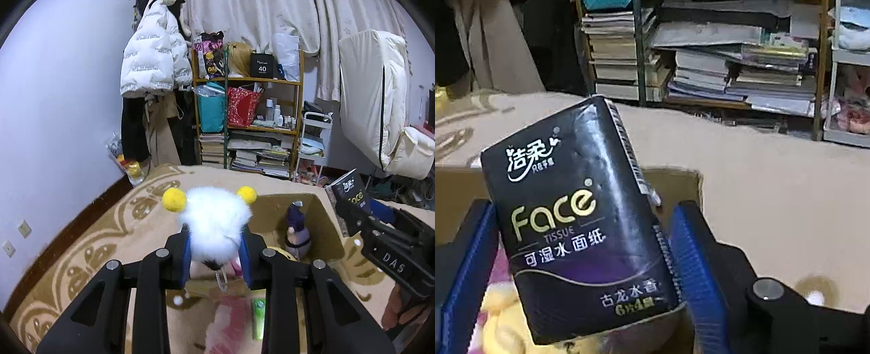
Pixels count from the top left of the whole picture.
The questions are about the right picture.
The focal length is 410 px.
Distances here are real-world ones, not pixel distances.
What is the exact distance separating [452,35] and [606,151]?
1124mm

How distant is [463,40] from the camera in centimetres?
105.5

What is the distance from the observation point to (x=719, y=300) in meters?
0.081

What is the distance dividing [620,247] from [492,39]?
1152mm

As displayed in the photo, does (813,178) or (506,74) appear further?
(506,74)

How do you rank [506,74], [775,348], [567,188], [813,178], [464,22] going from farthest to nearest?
[506,74] → [464,22] → [813,178] → [567,188] → [775,348]

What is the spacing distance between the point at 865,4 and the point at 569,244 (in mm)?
1050

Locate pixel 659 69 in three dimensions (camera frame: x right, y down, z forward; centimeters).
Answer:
(2.2, -29.4, 112.5)

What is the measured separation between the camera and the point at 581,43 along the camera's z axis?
114.4cm

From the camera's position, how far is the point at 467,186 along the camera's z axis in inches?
11.15

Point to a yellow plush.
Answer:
[547,348]

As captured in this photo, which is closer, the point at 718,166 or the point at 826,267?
the point at 826,267

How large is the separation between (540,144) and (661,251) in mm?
45

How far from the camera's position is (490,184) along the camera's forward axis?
0.381 feet

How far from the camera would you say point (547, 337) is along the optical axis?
0.354 ft

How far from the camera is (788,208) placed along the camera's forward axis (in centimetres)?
37.8

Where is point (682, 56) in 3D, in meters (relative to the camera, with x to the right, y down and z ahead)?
(0.085, -0.323, 1.094)

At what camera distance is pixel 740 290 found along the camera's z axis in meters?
0.084
